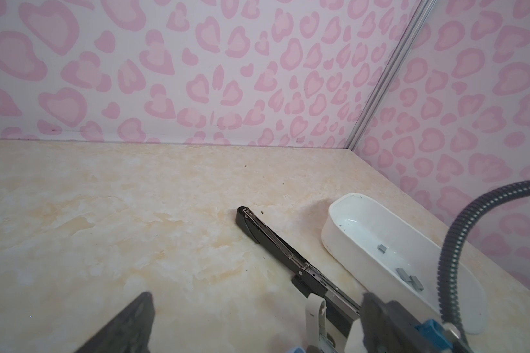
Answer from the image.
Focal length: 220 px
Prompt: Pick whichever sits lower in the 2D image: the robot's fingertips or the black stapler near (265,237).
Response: The robot's fingertips.

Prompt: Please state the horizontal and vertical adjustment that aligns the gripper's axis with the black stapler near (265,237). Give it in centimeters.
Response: Right: 2.1 centimeters / down: 14.9 centimeters.

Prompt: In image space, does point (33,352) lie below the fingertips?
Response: Yes.

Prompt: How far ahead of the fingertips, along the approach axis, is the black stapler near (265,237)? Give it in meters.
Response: 0.217 meters.

